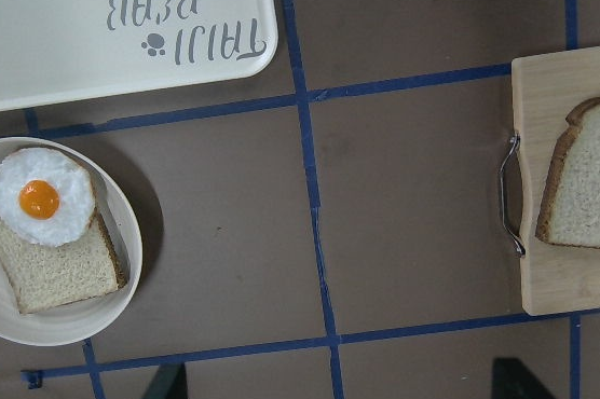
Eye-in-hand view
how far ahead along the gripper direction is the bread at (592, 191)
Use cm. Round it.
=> 28 centimetres more.
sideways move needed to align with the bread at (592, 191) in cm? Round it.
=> It's 24 centimetres right.
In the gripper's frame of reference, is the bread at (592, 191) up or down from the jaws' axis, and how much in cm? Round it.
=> Looks like 3 centimetres up.
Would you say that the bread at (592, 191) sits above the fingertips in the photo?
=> Yes.
